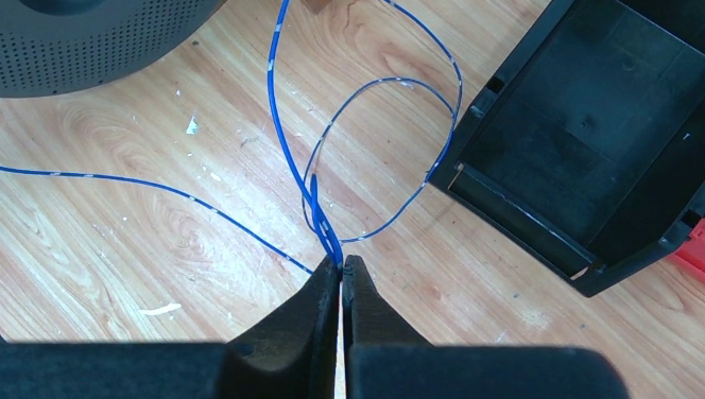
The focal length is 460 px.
Question: How far back from the lens is the spot at pixel column 306, row 56, in cm?
Answer: Roughly 32.9 centimeters

Question: How far back from the lens is the spot at pixel column 109, row 88, in cm?
Answer: Roughly 35.3 centimeters

Question: How far back from the lens is the spot at pixel column 417, row 49, in cm?
Answer: Roughly 31.6 centimeters

Question: How far back from the lens is the spot at pixel column 621, row 29, in cm?
Answer: Roughly 29.1 centimeters

Question: How far back from the lens is the spot at pixel column 325, row 1, in cm?
Answer: Roughly 32.2 centimeters

